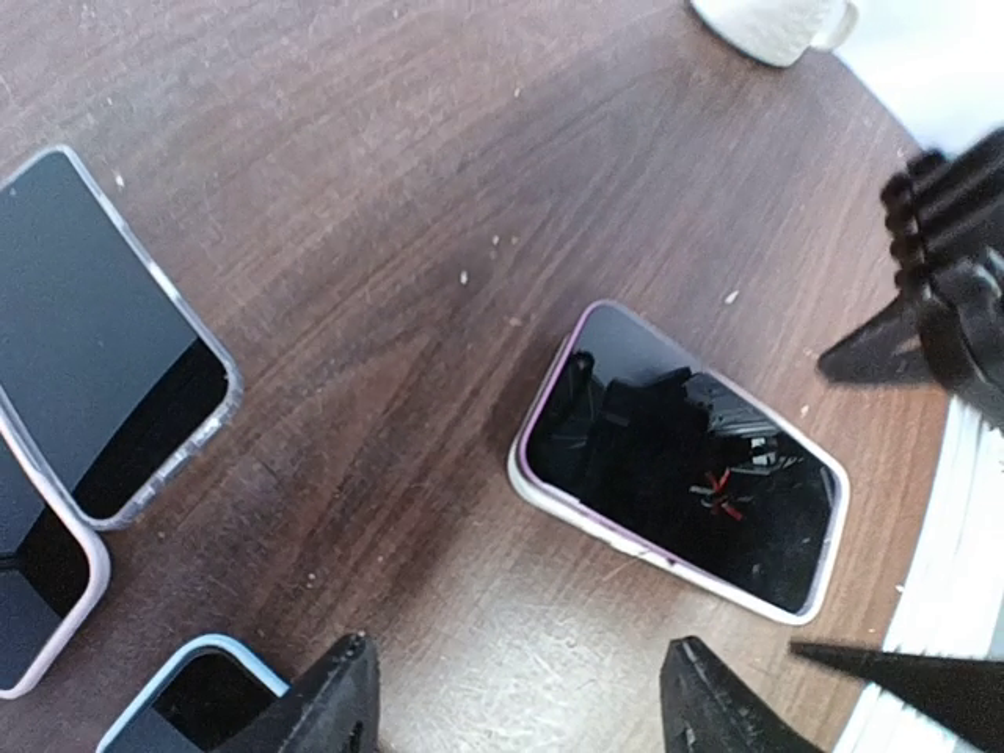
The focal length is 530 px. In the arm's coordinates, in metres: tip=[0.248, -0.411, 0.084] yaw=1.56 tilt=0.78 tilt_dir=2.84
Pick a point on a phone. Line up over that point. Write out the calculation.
Phone: pixel (639, 446)
Going straight down, the gripper lands at: (458, 622)
Offset right in the picture ≈ 0.062 m
Offset up in the picture ≈ 0.061 m
Picture right, in the arm's axes = (cos(yaw), sin(yaw)) = (cos(1.56), sin(1.56)) = (0.011, 1.000)
Picture up, in the arm's axes = (-sin(yaw), cos(yaw)) = (-1.000, 0.011)
Move = offset right × picture right + offset up × picture up = 0.062 × (0.011, 1.000) + 0.061 × (-1.000, 0.011) = (-0.060, 0.063) m
Target = tip + move = (0.248, -0.411) + (-0.060, 0.063) = (0.188, -0.348) m
Length of the move = √((-0.060)² + 0.063²) = 0.087 m
Lined up to begin with (within 0.02 m)? 0.087 ≥ 0.02, so no
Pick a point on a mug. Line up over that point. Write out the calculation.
Mug: pixel (772, 30)
Going straight down, the gripper lands at: (458, 622)
Offset right in the picture ≈ 0.189 m
Offset up in the picture ≈ 0.345 m
Picture right, in the arm's axes = (cos(yaw), sin(yaw)) = (cos(1.56), sin(1.56)) = (0.011, 1.000)
Picture up, in the arm's axes = (-sin(yaw), cos(yaw)) = (-1.000, 0.011)
Move = offset right × picture right + offset up × picture up = 0.189 × (0.011, 1.000) + 0.345 × (-1.000, 0.011) = (-0.343, 0.193) m
Target = tip + move = (0.248, -0.411) + (-0.343, 0.193) = (-0.095, -0.218) m
Length of the move = √((-0.343)² + 0.193²) = 0.394 m
Lined up to begin with (within 0.02 m)? 0.394 ≥ 0.02, so no
